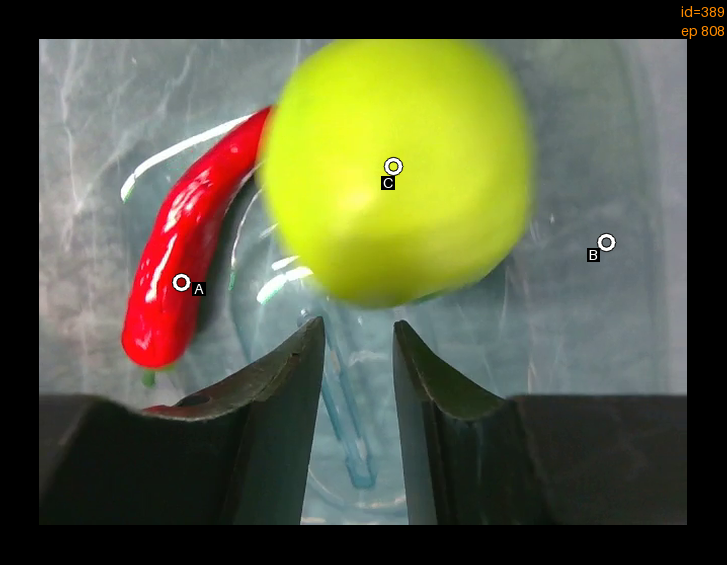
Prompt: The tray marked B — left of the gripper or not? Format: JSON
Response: {"value": false}

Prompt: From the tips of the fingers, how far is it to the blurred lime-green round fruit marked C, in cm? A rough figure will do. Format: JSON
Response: {"value_cm": 7}

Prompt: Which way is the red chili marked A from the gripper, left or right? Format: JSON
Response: {"value": "left"}

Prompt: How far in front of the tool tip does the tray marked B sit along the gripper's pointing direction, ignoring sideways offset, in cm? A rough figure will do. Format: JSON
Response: {"value_cm": 3}

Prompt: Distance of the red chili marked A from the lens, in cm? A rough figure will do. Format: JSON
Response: {"value_cm": 17}

